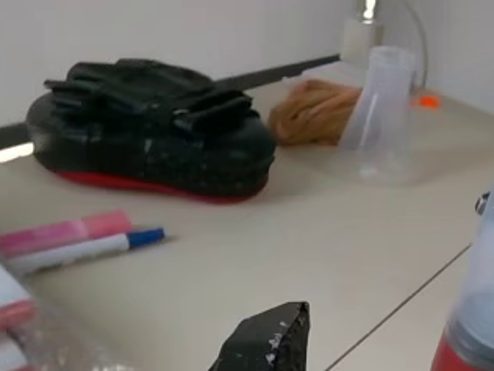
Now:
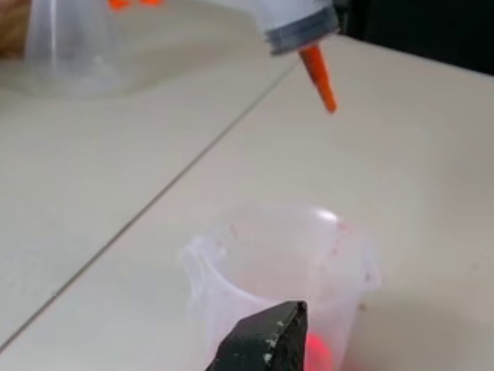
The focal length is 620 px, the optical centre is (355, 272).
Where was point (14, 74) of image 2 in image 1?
[326, 158]
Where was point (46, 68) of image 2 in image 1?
[351, 157]
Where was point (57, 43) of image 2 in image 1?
[365, 140]
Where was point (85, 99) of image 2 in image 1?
[375, 187]
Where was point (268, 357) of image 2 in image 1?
on the gripper
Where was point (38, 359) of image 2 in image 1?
out of view
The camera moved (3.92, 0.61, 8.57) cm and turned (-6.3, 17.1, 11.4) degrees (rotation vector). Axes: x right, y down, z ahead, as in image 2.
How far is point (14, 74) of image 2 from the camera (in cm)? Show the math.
Match in image 1: (326, 158)
Lens distortion: too large to triangulate
Estimated depth ≈ 53.8 cm
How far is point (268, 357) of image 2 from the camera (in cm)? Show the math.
Match in image 1: it moves with the camera, so can't triangulate
Estimated depth ≈ 7.5 cm
